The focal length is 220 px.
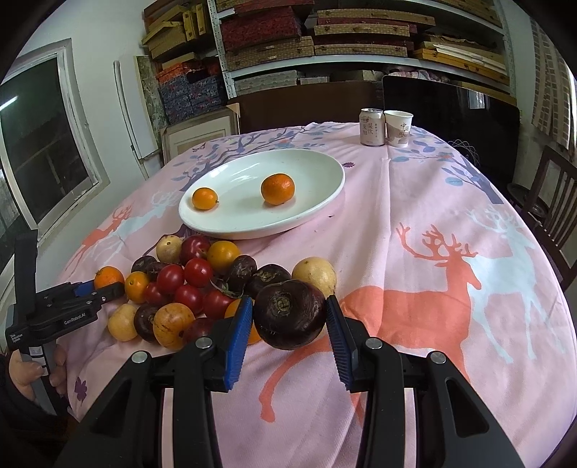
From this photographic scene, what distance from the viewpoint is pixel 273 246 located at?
0.840 feet

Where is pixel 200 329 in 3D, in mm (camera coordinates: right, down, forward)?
(-68, 64, 150)

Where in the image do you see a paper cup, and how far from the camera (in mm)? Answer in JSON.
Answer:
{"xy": [397, 128], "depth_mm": 420}

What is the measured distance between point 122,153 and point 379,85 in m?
1.652

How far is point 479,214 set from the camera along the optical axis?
23.2 cm

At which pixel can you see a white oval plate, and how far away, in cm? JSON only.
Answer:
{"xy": [252, 220], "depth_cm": 29.5}

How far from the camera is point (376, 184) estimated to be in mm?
329

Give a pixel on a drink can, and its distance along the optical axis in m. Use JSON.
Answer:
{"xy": [372, 127], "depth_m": 0.444}

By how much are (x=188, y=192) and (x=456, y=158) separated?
1.749ft

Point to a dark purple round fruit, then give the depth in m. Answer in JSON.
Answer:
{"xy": [290, 315], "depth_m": 0.110}

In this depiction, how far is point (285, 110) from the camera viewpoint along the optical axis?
3.751ft

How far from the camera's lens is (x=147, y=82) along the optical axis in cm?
105.4

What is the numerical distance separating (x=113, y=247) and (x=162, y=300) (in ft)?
0.777

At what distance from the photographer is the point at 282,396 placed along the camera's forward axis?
0.422ft

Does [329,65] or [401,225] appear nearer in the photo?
[401,225]

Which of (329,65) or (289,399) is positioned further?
(329,65)

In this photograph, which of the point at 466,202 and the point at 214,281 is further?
the point at 466,202

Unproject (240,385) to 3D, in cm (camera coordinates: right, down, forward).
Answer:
(-3.7, 10.3, 13.7)

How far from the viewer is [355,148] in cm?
47.4

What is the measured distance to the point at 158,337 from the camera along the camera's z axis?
14.9cm

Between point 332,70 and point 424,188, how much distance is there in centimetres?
122.7

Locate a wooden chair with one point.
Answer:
[555, 202]
